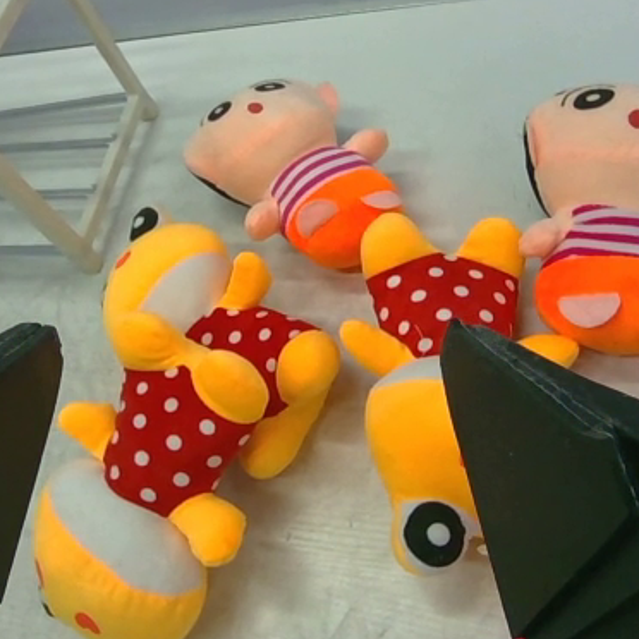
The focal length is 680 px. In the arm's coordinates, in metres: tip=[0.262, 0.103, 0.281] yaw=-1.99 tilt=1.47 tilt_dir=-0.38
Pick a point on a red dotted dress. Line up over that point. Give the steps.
Red dotted dress: at (432, 289)
Spot straight below the gripper: (398, 526)
Gap right in the picture ≈ 0.033 m
Gap up in the picture ≈ 0.129 m
Picture right, in the arm's axes = (cos(yaw), sin(yaw)) = (cos(-1.99), sin(-1.99)) = (-0.407, -0.913)
Picture up, in the arm's axes = (-sin(yaw), cos(yaw)) = (0.913, -0.407)
Move = gap right × picture right + gap up × picture up = 0.033 × (-0.407, -0.913) + 0.129 × (0.913, -0.407) = (0.104, -0.083) m
New position = tip + move = (0.262, 0.103) + (0.104, -0.083) = (0.366, 0.020) m
Length of the move = √(0.104² + (-0.083)²) = 0.133 m
Lined up before moving (within 0.02 m)? 0.133 ≥ 0.02, so no
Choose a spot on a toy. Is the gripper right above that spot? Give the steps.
Toy: at (626, 164)
Spot straight below the gripper: (398, 526)
Gap right in the picture ≈ 0.150 m
Gap up in the picture ≈ 0.180 m
Picture right, in the arm's axes = (cos(yaw), sin(yaw)) = (cos(-1.99), sin(-1.99)) = (-0.407, -0.913)
Picture up, in the arm's axes = (-sin(yaw), cos(yaw)) = (0.913, -0.407)
Move = gap right × picture right + gap up × picture up = 0.150 × (-0.407, -0.913) + 0.180 × (0.913, -0.407) = (0.103, -0.210) m
New position = tip + move = (0.262, 0.103) + (0.103, -0.210) = (0.365, -0.107) m
Length of the move = √(0.103² + (-0.210)²) = 0.234 m
Lined up (within 0.02 m)? 0.234 ≥ 0.02, so no
